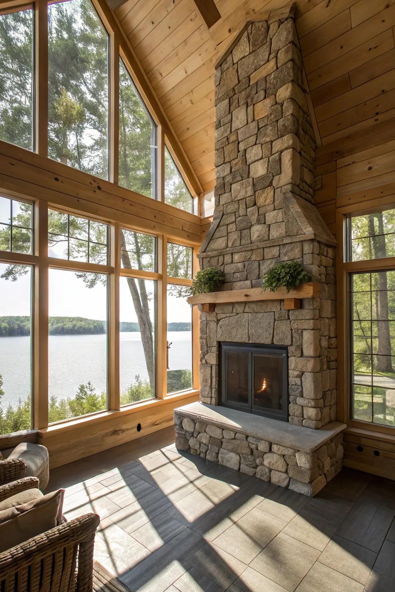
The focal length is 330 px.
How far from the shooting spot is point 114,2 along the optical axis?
294 cm

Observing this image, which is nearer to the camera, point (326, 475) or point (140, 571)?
point (140, 571)

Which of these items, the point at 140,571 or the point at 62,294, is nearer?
the point at 140,571

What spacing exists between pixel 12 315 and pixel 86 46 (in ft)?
12.5

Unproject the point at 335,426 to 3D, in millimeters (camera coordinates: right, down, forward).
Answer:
(1493, 1424, 3622)

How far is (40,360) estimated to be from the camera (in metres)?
3.74

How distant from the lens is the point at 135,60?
5177mm

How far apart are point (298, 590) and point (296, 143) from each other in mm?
4062

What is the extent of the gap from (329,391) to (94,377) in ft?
9.61

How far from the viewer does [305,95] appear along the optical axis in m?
4.08

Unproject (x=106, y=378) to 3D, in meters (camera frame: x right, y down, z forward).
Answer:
(-1.25, 1.14, 4.54)

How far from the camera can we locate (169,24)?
465 centimetres

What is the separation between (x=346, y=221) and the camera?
4.07m

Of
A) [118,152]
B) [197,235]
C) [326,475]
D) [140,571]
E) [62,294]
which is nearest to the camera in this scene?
[140,571]

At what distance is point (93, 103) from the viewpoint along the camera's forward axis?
462 cm

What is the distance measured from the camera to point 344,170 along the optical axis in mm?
4013

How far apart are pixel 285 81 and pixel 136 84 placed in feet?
8.52

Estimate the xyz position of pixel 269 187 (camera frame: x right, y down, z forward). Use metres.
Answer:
(0.88, -1.32, 4.04)

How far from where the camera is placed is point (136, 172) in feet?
17.0

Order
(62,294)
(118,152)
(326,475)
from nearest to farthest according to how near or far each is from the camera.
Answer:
(326,475)
(62,294)
(118,152)

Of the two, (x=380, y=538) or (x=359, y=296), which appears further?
(x=359, y=296)

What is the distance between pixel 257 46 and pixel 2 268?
13.5ft

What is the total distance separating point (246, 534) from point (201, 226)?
478 cm
